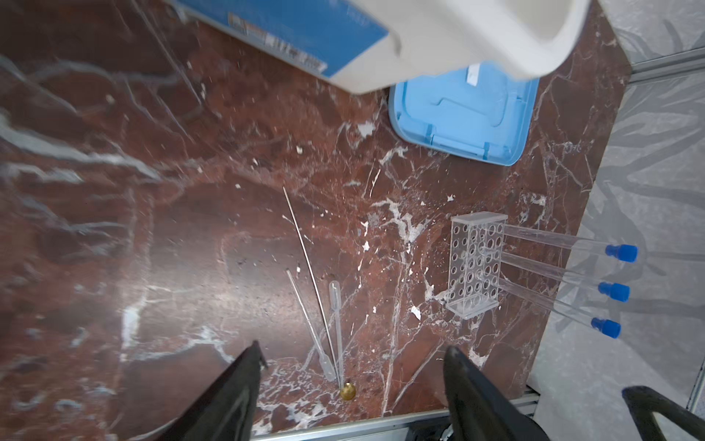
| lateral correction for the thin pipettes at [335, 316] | Left |
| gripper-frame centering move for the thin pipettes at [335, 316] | 0.016 m left, 0.138 m down |
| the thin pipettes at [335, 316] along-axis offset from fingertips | 0.152 m |
